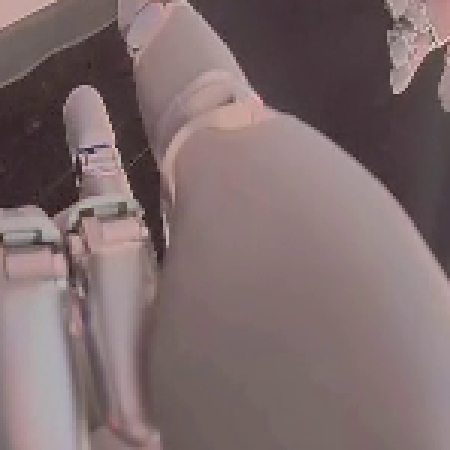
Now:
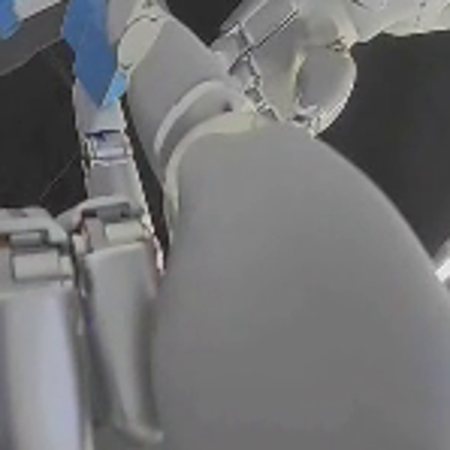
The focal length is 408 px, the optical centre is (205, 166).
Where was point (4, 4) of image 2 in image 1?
out of view
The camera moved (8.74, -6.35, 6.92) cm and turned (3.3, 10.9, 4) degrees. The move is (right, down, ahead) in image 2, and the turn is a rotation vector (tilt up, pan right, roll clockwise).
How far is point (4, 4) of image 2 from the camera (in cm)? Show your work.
Match in image 1: out of view, so can't triangulate
Depth ≈ 22.7 cm
